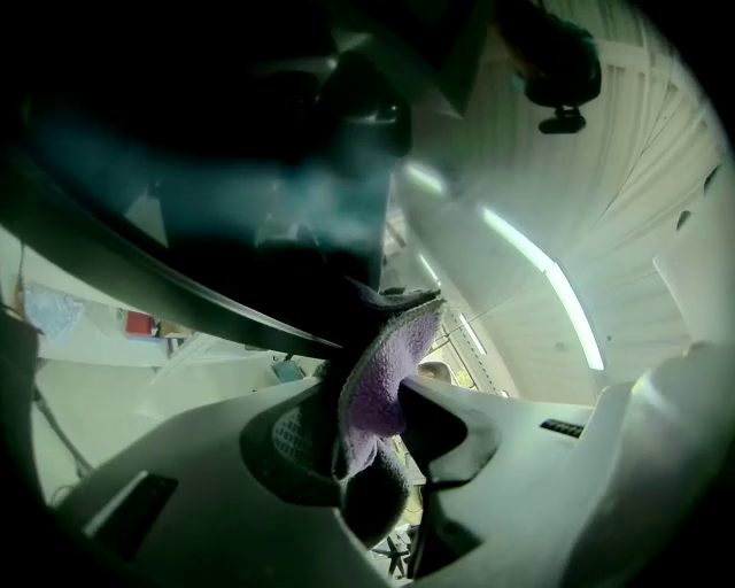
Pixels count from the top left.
- Where along the depth axis is the spot at <411, 331>, counting from the camera? [mm] Tell me briefly.
- Estimated at 94 millimetres.
- How far is the spot at <405, 323> from me, looking through this camera? [mm] Tell me briefly.
- 91 millimetres or so.
- What is the distance between the camera and the spot at <399, 329>? [mm] Tell me briefly.
- Somewhere near 89 millimetres.
